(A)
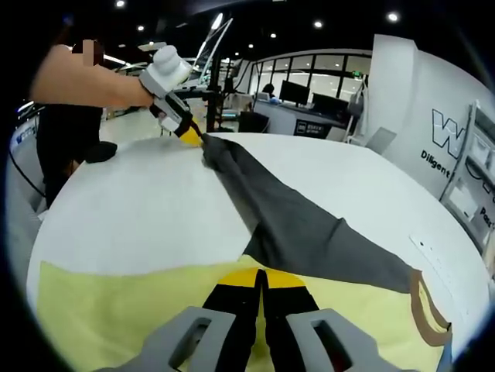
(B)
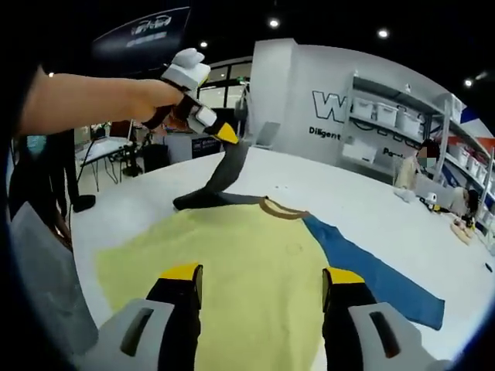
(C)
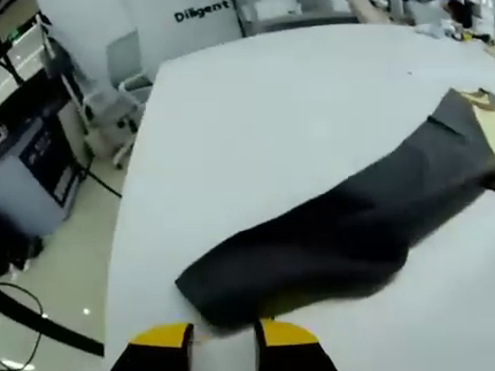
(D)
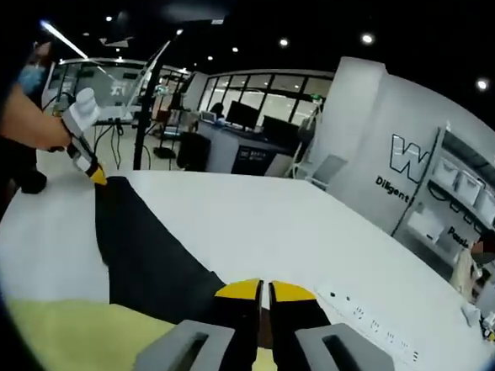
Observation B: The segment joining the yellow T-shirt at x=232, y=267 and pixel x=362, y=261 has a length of 25cm.
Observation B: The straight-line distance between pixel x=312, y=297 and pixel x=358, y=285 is 16cm.
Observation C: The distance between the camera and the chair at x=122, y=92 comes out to 136cm.
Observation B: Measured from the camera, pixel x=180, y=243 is 27cm away.
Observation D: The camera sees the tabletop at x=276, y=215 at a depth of 44cm.
